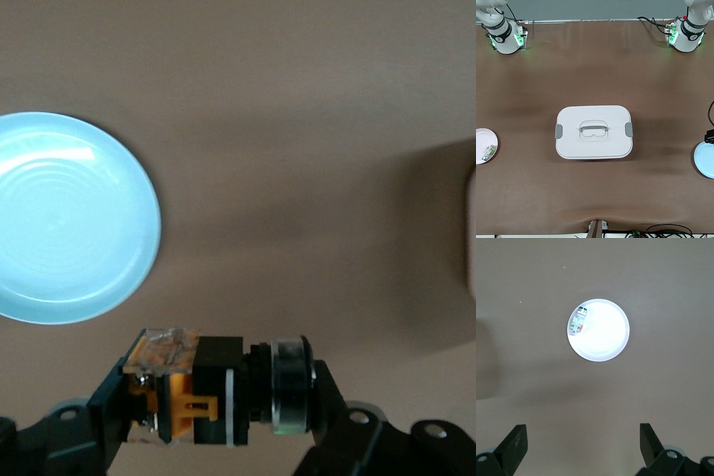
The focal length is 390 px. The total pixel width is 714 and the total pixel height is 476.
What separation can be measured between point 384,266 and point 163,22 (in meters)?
0.33

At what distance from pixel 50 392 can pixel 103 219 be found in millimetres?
186

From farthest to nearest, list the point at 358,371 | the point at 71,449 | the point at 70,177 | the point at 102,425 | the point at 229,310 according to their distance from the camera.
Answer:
the point at 358,371
the point at 229,310
the point at 70,177
the point at 102,425
the point at 71,449

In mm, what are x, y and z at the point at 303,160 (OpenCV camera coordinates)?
(66, -77, 384)

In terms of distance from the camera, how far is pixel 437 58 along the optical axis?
0.39 metres

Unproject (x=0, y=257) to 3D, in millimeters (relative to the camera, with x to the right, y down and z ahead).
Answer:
(-208, 17, 339)

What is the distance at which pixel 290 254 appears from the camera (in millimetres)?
404

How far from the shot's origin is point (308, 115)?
1.228 feet

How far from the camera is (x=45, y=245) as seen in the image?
0.34 meters

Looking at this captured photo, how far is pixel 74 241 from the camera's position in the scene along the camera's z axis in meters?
0.35

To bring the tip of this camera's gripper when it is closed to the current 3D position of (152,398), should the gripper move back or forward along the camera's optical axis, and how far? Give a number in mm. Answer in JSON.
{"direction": "back", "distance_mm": 36}

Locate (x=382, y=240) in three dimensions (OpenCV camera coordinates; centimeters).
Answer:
(16.1, 0.3, 42.4)

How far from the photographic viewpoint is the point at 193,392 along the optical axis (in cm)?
12.6

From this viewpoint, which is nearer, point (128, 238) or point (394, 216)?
point (128, 238)

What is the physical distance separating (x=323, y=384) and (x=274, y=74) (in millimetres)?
305

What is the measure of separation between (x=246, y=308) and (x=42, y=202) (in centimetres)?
21.9

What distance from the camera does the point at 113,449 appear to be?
128 mm

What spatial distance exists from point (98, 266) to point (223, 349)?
0.827ft

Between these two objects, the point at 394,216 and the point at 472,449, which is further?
the point at 394,216

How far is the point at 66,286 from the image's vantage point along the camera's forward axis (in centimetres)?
35.7

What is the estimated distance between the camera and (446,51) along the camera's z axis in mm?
389

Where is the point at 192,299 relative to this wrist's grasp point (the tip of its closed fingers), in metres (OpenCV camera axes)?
(-0.040, -0.002, 0.229)

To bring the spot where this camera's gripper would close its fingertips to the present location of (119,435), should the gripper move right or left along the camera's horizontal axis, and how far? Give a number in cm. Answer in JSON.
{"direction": "left", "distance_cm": 3.4}

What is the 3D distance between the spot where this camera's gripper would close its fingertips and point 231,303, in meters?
0.24

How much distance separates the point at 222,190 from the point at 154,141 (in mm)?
78

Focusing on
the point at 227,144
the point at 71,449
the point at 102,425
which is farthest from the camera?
the point at 227,144

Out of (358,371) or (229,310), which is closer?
(229,310)
